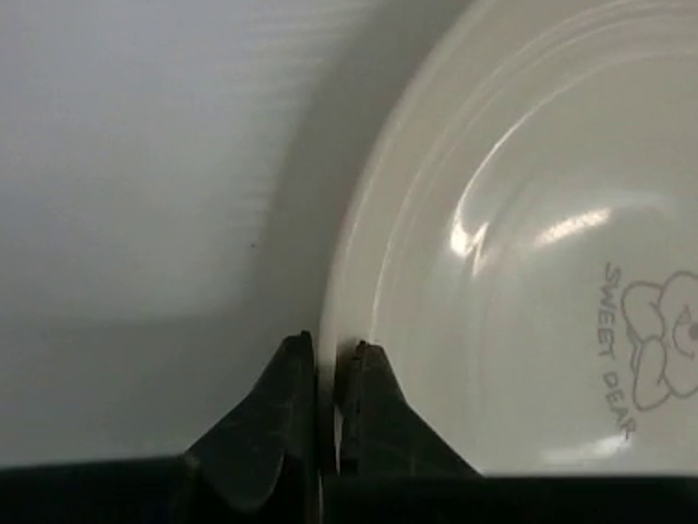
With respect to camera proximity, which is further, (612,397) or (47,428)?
(612,397)

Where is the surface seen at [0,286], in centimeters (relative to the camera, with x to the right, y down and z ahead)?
(-6.2, 0.4, 13.1)

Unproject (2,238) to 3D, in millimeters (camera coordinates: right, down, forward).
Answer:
(-61, -4, 130)

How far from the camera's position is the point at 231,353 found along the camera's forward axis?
14.4cm

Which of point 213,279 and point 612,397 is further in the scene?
point 612,397

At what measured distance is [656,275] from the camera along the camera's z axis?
15.8 centimetres

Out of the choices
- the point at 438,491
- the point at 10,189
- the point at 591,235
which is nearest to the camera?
the point at 438,491

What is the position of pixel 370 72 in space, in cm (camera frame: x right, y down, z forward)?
(0.4, -3.7, 14.4)

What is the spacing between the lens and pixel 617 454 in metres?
0.16

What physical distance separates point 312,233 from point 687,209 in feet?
0.28

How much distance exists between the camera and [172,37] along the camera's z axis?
13.4 cm

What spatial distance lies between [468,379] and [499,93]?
5.9cm

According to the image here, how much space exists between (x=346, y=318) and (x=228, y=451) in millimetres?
52

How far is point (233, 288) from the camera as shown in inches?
5.59

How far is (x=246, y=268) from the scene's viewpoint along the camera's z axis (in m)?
0.14

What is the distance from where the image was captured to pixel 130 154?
134 mm

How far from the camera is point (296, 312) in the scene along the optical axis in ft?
0.48

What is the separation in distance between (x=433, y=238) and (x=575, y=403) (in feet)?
0.16

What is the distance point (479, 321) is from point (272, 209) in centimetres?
4.8

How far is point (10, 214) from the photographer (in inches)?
5.13

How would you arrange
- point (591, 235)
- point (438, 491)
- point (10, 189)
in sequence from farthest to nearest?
point (591, 235) > point (10, 189) > point (438, 491)

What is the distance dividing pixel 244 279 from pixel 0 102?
0.05 metres
